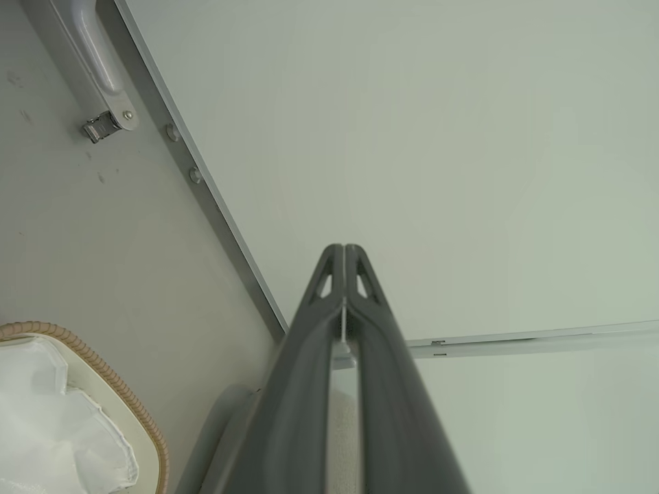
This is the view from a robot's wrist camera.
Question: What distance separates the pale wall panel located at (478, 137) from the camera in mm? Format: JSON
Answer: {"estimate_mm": 561}

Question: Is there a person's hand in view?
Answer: No, none visible.

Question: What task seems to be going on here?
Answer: Unclear; gripper is closed and holding nothing obvious.

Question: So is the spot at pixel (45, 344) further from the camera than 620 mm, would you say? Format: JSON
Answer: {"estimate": false}

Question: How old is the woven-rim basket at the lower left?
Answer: Can't tell from the photo.

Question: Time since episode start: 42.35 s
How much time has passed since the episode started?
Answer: 42.35 s have passed since the episode started.

